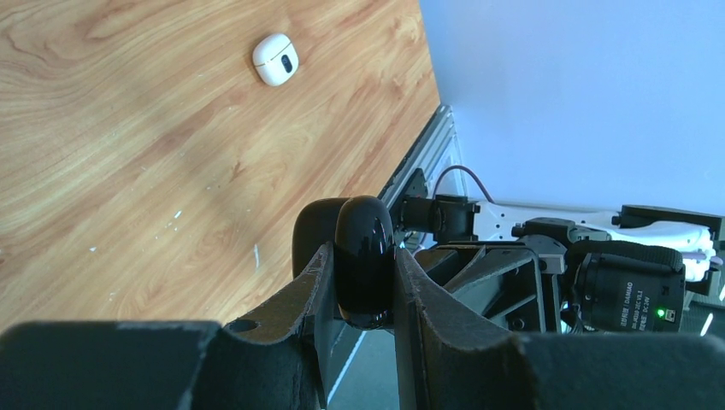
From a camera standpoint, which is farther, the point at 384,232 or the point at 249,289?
the point at 249,289

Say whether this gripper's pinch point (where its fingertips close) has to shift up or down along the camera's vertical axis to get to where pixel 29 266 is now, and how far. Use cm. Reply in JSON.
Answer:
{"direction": "down", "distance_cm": 2.2}

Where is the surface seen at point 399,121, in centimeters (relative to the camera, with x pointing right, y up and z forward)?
(5.4, 15.5, 66.0)

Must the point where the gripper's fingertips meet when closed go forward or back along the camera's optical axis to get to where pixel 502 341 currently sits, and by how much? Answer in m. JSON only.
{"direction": "back", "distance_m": 0.109}

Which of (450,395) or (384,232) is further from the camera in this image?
(384,232)

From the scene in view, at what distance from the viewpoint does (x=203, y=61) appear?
1.110ft

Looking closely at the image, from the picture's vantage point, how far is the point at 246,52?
37.7 centimetres

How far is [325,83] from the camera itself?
1.589ft

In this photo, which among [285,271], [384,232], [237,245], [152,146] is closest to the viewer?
[384,232]

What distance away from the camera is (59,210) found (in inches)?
10.18

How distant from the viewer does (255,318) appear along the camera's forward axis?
7.8cm

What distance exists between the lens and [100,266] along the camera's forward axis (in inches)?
11.18

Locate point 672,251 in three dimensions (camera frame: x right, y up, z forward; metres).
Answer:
(0.196, -0.028, 0.237)

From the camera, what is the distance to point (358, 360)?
0.618 m

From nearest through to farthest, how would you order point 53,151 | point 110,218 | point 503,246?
point 503,246
point 53,151
point 110,218

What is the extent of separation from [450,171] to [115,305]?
0.739 meters

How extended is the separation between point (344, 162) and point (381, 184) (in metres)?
0.113

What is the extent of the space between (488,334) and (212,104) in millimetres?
350

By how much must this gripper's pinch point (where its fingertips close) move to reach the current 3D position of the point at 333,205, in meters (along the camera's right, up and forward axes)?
(-0.014, 0.019, 0.010)

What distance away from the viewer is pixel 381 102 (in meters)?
0.605

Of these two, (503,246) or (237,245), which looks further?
(237,245)

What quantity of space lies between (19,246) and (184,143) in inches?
5.46

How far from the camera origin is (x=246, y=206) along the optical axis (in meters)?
0.397

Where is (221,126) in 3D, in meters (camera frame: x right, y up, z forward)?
(-0.145, 0.080, 0.361)

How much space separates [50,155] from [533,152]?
2.738ft

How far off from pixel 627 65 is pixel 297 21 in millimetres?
570

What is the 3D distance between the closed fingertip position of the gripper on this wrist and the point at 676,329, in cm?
20.9
